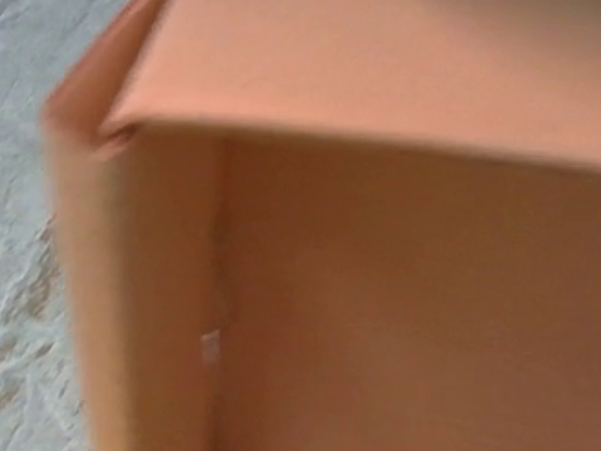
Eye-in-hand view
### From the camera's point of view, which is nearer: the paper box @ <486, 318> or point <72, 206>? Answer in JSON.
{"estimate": "point <72, 206>"}

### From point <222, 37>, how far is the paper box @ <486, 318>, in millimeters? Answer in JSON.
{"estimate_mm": 65}

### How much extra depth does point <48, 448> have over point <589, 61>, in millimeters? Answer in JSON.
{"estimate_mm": 75}

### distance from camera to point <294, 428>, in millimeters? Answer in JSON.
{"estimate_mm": 129}

